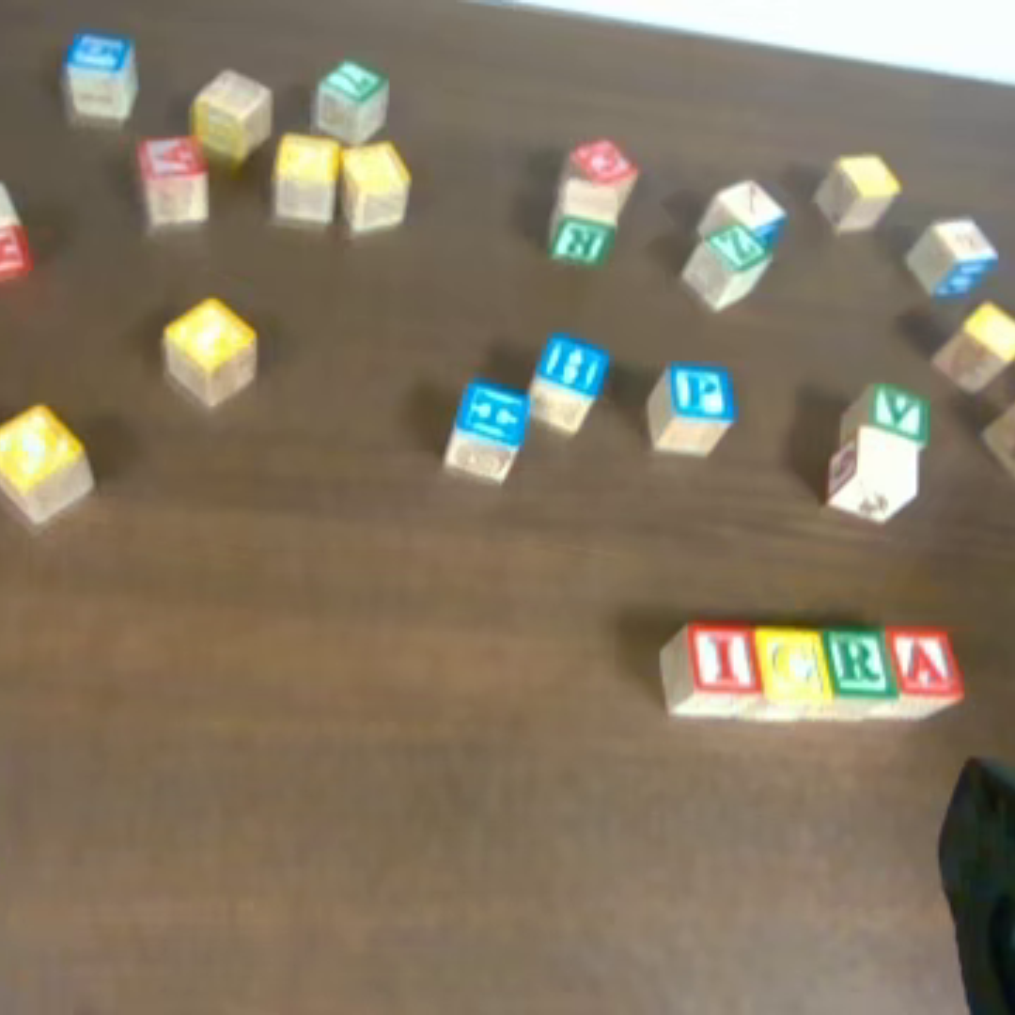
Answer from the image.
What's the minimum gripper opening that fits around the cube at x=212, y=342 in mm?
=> 42
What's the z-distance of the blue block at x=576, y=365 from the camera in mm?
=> 439
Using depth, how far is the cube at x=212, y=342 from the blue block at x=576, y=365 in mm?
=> 170
